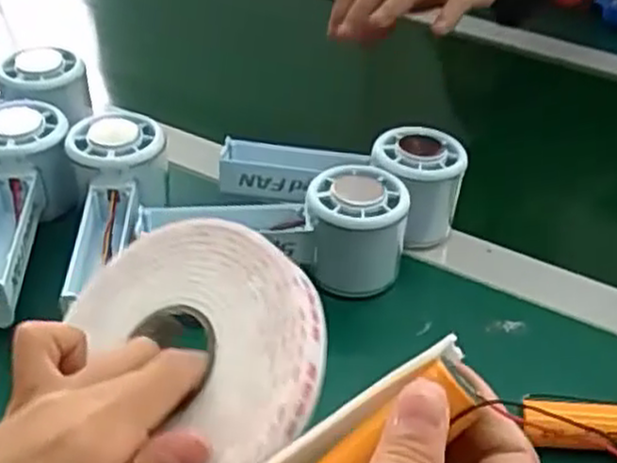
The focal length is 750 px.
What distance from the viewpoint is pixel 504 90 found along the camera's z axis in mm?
825

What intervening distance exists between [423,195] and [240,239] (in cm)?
19.5

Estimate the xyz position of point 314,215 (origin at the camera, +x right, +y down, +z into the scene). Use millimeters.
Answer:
(3, -9, 413)

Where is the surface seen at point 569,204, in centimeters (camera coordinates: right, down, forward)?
(34.3, -3.6, 96.6)

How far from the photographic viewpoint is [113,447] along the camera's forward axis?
235 millimetres

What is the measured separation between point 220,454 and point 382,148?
25.7 cm

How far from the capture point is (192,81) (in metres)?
0.986

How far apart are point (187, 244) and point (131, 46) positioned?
76.8 cm

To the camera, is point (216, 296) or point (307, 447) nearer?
point (307, 447)

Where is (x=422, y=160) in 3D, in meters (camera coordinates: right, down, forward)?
(0.068, -0.042, 0.441)

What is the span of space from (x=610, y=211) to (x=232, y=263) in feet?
2.660

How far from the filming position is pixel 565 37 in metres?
0.768

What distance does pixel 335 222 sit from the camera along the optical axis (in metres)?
0.404

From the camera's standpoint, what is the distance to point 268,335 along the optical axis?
256 mm

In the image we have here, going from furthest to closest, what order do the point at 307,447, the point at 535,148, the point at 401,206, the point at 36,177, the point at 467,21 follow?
the point at 535,148
the point at 467,21
the point at 36,177
the point at 401,206
the point at 307,447

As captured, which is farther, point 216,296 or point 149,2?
point 149,2

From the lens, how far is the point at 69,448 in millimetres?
230

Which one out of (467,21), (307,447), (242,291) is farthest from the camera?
(467,21)

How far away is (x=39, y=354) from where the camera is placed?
269mm

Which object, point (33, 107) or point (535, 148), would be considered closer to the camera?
point (33, 107)

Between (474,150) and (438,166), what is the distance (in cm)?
48.6

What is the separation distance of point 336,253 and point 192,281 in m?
0.144

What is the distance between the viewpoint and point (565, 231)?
3.262ft
